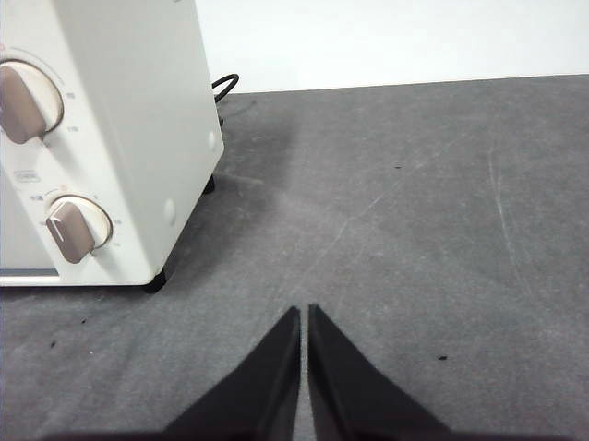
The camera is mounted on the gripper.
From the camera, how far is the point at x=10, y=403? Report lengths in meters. Around 0.243 meters.
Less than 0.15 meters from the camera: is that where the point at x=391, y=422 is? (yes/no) Yes.
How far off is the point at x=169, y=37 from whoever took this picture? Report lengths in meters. Around 0.303 meters.
